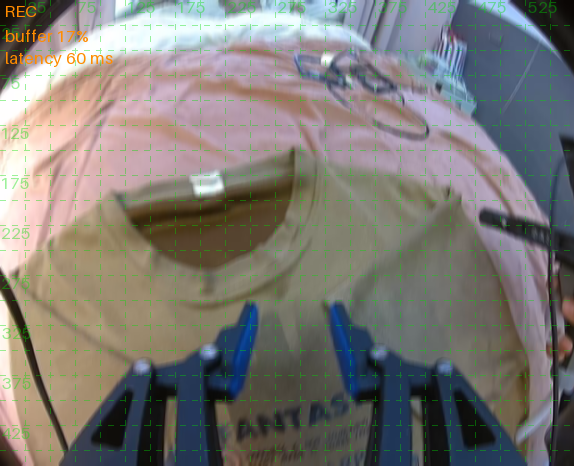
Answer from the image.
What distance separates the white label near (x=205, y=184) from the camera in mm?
177 mm

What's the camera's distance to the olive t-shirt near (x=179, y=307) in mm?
128 mm

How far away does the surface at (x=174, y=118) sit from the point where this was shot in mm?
229 mm

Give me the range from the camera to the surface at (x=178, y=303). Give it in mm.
130 mm

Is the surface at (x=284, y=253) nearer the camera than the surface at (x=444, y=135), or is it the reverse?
The surface at (x=284, y=253)

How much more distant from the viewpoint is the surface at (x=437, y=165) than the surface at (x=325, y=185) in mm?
64 mm

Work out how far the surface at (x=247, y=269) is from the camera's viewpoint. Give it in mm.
148 mm

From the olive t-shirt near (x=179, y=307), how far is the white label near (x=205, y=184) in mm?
101 mm

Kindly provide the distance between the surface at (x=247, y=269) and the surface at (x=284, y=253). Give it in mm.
28 mm

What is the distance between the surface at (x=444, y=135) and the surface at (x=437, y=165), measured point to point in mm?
111 mm

